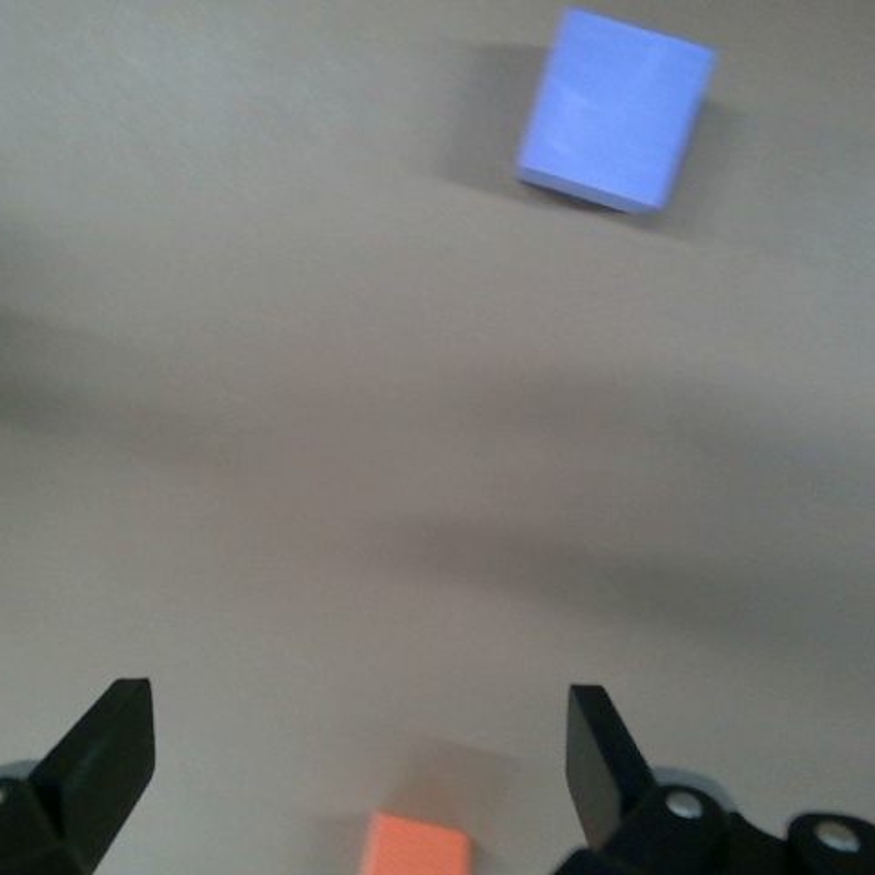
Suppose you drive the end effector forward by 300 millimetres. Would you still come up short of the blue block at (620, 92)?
No
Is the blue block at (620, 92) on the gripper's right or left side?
Right
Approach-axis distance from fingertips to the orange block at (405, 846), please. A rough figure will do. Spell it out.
Two hundred forty-nine millimetres
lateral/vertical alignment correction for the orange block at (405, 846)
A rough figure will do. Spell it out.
Right nine millimetres; down two hundred twenty-four millimetres
